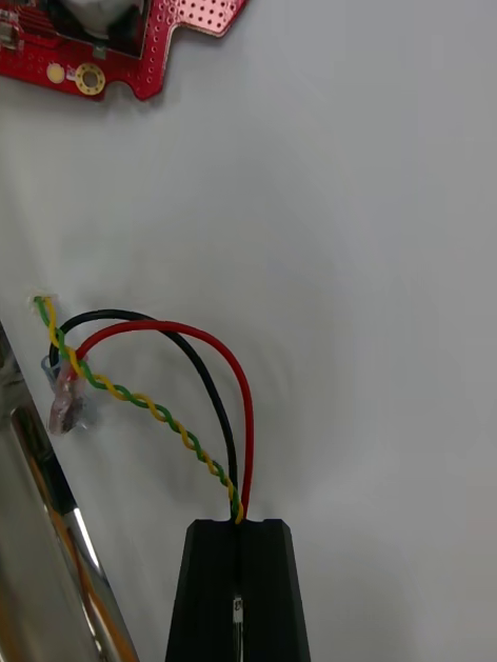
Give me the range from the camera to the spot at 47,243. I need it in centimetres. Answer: roughly 9.8 cm
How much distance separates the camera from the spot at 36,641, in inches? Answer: roughly 4.1 in
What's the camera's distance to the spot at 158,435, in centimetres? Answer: roughly 11.0 cm
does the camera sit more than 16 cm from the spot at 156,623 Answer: no
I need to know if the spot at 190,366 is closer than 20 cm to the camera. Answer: yes
